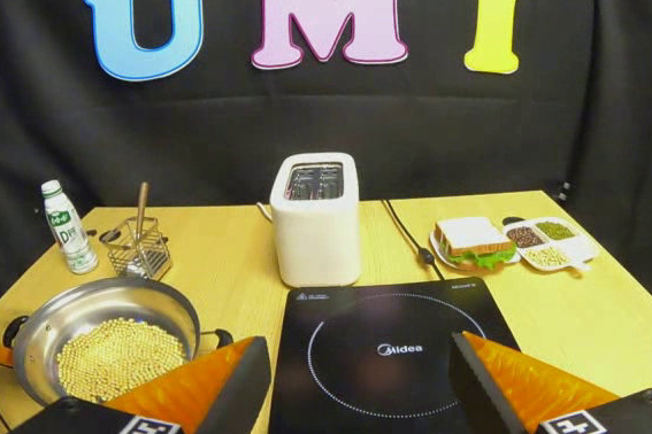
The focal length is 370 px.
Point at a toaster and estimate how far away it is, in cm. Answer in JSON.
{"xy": [314, 218], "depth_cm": 49.4}
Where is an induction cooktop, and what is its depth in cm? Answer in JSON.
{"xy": [390, 379], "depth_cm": 34.1}
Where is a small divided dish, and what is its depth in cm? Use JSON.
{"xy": [551, 241], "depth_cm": 61.5}
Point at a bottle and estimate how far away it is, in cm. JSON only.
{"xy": [64, 225], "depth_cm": 51.5}
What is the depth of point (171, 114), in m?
0.821
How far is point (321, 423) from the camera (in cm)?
28.6
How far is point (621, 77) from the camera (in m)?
0.823
